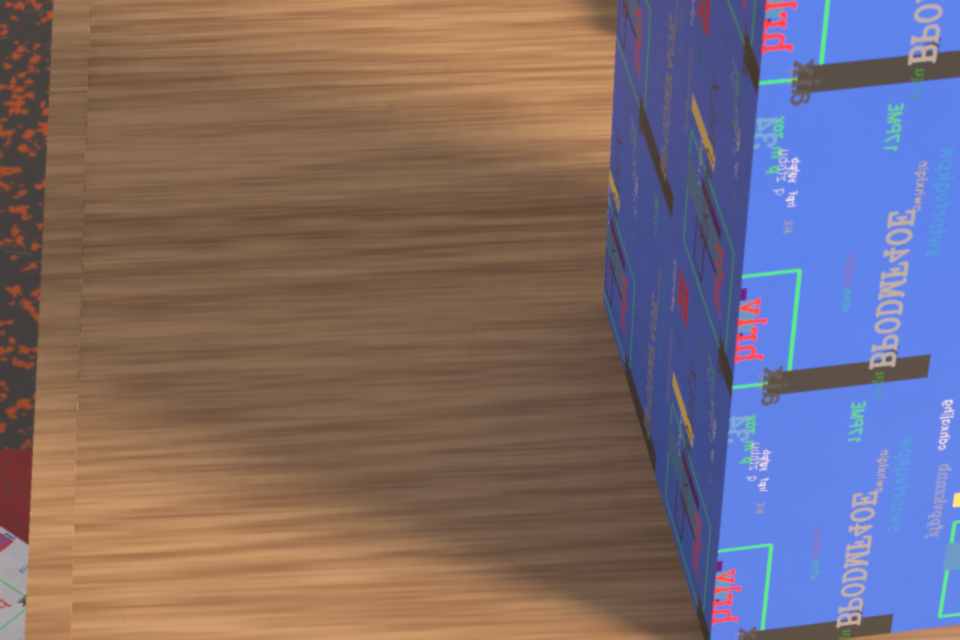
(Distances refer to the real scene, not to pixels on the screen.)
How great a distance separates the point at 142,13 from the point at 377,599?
17.7cm

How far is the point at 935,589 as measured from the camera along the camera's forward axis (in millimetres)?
560

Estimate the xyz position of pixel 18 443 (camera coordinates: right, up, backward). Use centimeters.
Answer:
(-32.3, -8.7, -226.5)

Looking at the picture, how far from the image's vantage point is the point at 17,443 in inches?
89.19

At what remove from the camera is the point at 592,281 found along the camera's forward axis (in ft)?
2.079

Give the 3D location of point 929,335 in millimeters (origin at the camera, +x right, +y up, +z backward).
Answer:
(72, -2, -517)

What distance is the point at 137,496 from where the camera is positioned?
59.0 cm

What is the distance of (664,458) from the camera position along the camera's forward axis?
1.911 ft

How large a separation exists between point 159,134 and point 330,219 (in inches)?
1.75

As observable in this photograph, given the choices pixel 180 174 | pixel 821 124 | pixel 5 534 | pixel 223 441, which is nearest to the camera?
pixel 821 124

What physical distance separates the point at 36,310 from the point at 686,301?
6.083 feet

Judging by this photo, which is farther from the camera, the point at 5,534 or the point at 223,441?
the point at 5,534

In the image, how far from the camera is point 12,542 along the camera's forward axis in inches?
40.34

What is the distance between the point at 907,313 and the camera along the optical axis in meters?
0.513

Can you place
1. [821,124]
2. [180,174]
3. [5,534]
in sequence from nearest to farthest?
1. [821,124]
2. [180,174]
3. [5,534]

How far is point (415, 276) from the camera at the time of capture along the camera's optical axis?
0.634 metres

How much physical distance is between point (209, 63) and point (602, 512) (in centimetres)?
15.2

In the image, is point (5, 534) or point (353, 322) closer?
point (353, 322)

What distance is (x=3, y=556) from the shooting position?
1020 millimetres

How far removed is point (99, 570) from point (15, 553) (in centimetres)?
45.3

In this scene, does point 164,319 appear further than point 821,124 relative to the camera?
Yes

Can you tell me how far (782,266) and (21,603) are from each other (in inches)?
21.56

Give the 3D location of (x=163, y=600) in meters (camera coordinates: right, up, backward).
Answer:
(-0.056, -0.050, -0.571)
